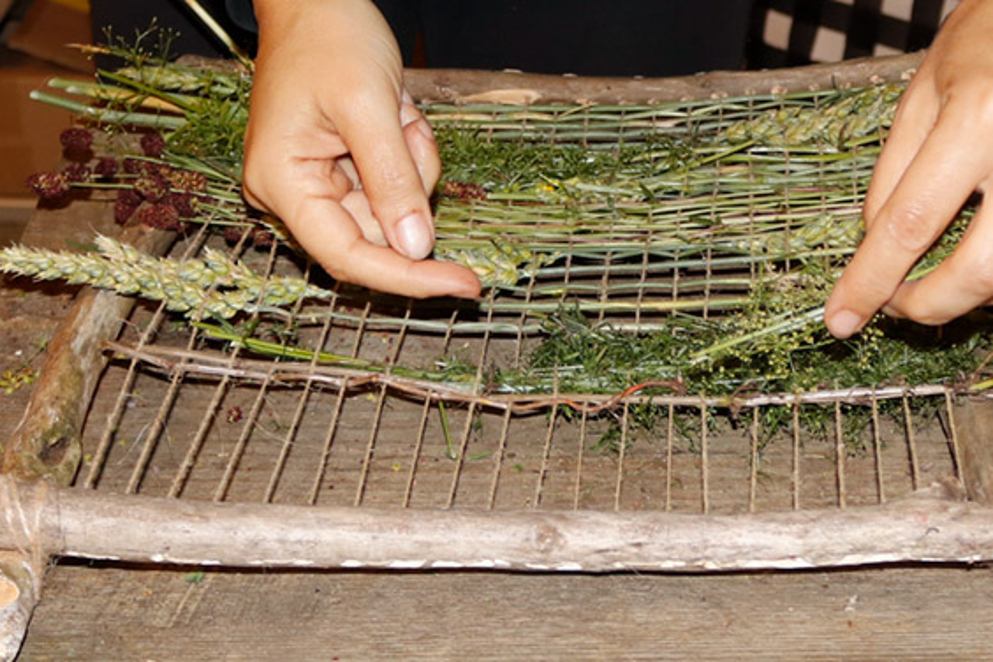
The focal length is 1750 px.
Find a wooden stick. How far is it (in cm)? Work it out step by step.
Location: (71, 377)
Edges: (25, 479), (143, 226)
Size in pixels = √((143 − 25)² + (479 − 226)²) = 279 px
True size ≈ 13.8 cm
Distance = focal length × true size / size in pixels = 1750 × 13.8 / 279 = 86.6 cm
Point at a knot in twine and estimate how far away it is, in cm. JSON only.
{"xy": [11, 507], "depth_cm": 78.0}
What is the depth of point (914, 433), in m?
0.889
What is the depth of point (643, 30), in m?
1.085
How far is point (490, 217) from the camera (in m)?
0.947
